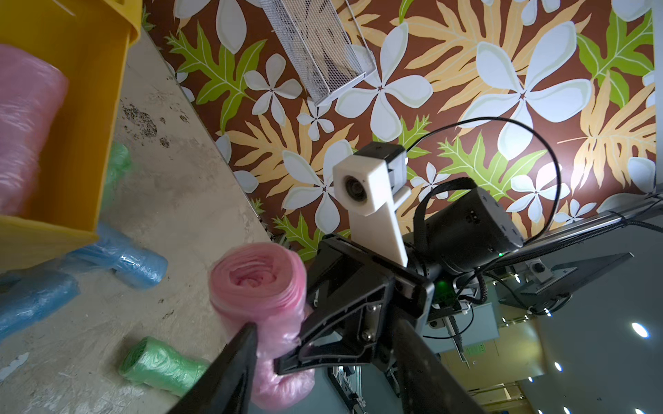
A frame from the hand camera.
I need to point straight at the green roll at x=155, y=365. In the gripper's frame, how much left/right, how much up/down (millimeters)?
To line the gripper up with the green roll at x=155, y=365 in its own frame, it should move 201 millimetres to the left and 191 millimetres down.

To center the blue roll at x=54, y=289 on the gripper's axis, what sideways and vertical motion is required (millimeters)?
The in-plane displacement from the gripper axis to the blue roll at x=54, y=289 amounts to 251 millimetres to the left and 73 millimetres down.

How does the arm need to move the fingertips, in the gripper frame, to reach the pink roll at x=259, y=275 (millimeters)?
Move 35 millimetres to the left, 6 millimetres up and 26 millimetres forward.

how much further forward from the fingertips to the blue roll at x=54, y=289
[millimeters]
93 millimetres along the approach axis.

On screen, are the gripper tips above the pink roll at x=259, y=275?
No.

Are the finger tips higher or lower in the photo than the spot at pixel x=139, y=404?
The finger tips are higher in the photo.

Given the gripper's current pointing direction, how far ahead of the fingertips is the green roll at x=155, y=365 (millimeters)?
The green roll at x=155, y=365 is 98 millimetres ahead.

